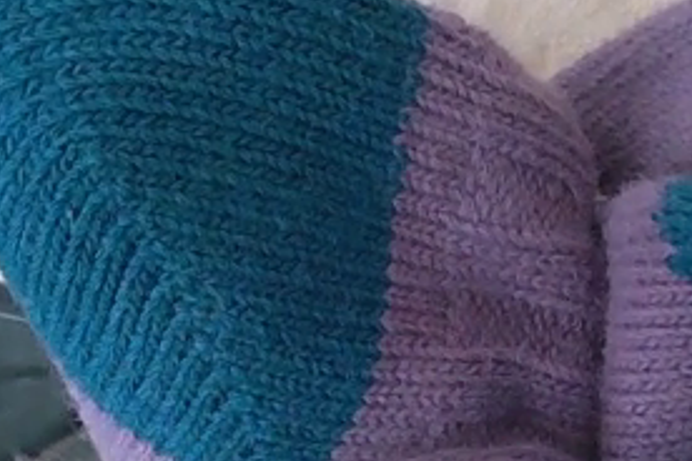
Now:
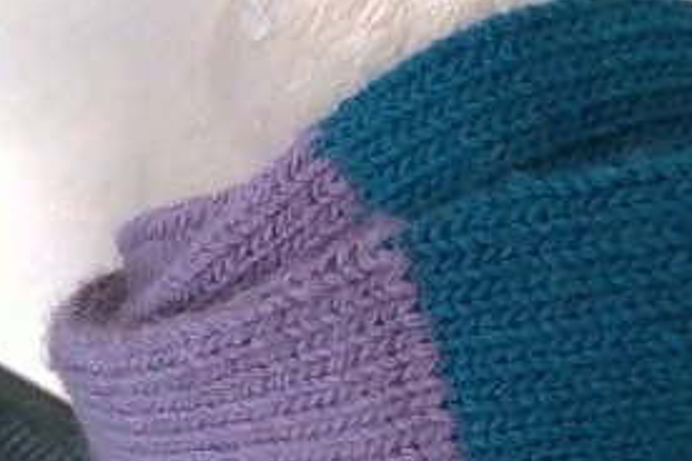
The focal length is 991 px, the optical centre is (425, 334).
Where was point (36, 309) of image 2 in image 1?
hidden
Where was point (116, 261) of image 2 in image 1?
hidden
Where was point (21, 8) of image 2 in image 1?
out of view
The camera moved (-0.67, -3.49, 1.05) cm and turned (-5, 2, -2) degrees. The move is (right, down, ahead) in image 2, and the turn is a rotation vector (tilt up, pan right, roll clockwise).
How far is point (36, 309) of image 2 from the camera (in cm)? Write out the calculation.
Same point in image 1: hidden, so can't triangulate
Depth ≈ 20.7 cm
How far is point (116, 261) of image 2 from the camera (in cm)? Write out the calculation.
Same point in image 1: hidden, so can't triangulate
Depth ≈ 18.0 cm
